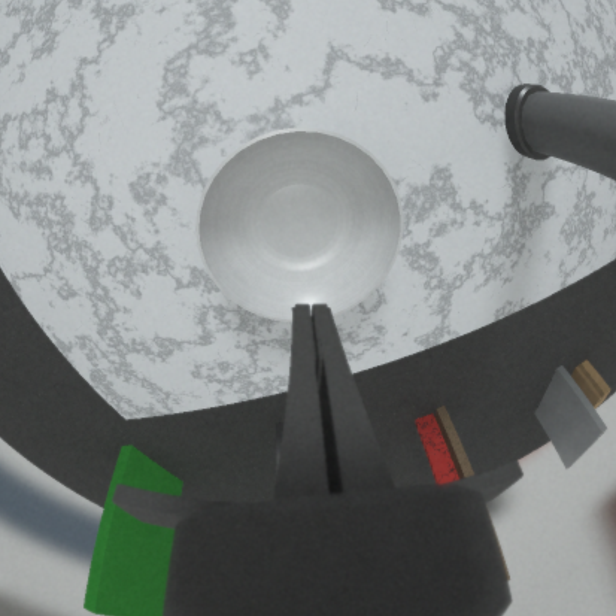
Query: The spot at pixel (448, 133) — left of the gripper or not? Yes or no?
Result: no
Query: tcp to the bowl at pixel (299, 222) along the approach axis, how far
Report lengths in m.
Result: 0.166 metres along the approach axis.
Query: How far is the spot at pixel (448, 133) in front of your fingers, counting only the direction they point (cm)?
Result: 17.5 centimetres ahead.
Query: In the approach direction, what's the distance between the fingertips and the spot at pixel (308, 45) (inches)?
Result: 6.7 inches from the fingertips.
